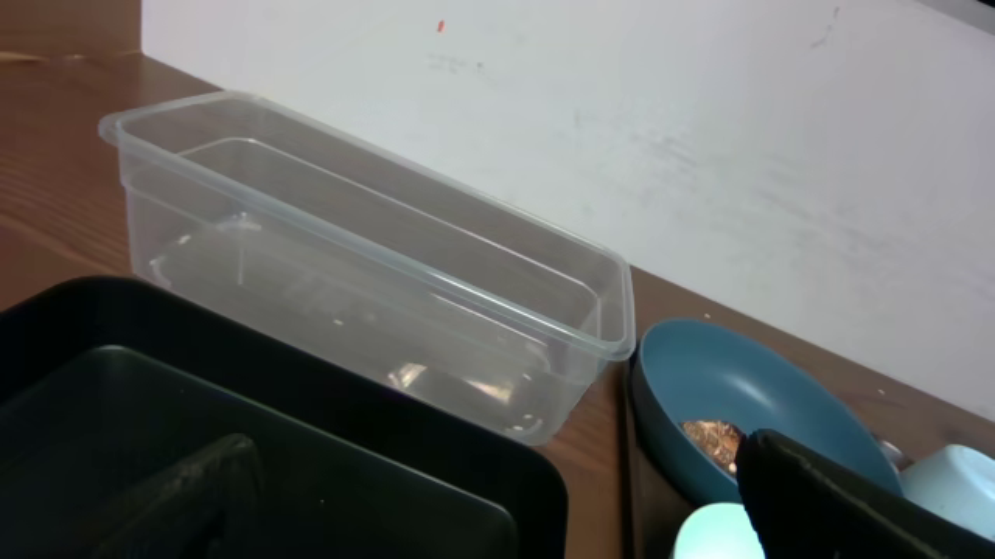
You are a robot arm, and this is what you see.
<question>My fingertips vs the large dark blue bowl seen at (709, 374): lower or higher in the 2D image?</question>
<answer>lower</answer>
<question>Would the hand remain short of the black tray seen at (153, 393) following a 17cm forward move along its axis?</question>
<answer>no</answer>
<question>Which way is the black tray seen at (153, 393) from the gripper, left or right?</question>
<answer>left</answer>
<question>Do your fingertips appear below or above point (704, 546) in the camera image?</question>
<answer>above</answer>
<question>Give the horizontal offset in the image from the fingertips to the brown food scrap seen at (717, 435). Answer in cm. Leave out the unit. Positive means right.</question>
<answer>+15</answer>
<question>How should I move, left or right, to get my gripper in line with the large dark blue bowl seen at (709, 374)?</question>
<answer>right</answer>
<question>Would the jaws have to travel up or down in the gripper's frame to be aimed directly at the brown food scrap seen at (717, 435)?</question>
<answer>down</answer>
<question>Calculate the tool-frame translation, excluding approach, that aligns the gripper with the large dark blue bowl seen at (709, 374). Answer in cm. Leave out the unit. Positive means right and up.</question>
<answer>(+18, -19)</answer>
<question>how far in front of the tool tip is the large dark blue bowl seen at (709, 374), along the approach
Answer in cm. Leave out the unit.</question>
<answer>29</answer>
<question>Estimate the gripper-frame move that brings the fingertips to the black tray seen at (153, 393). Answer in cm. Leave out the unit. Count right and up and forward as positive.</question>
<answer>(-18, -9, +13)</answer>
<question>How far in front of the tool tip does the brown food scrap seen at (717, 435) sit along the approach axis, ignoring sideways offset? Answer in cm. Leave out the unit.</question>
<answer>20</answer>
